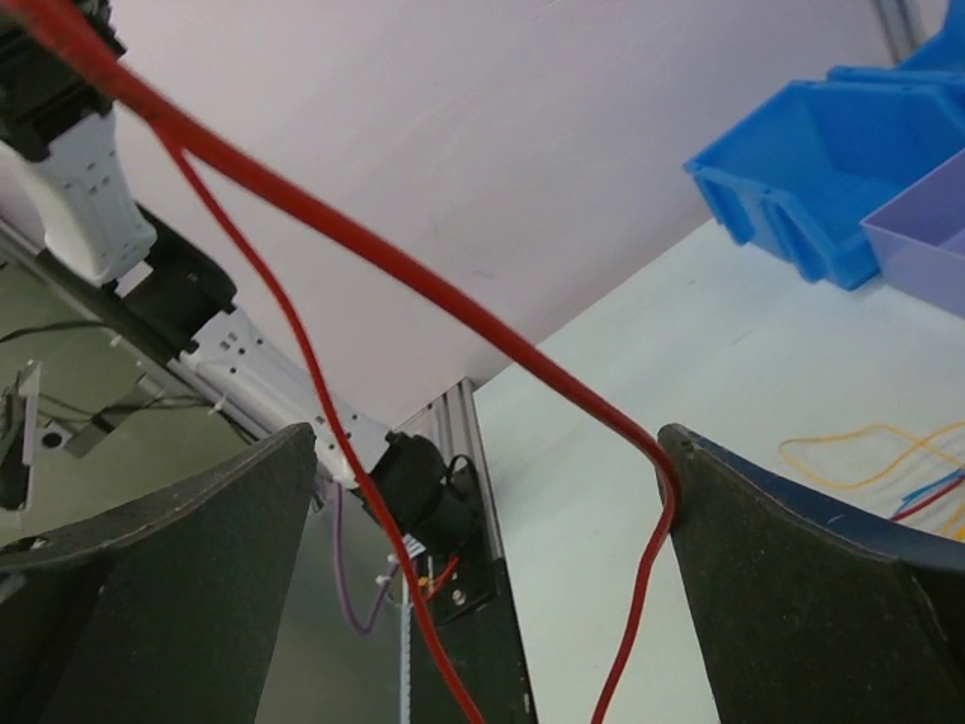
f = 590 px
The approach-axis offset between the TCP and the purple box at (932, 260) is 9.6 inches.
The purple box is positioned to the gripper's right.
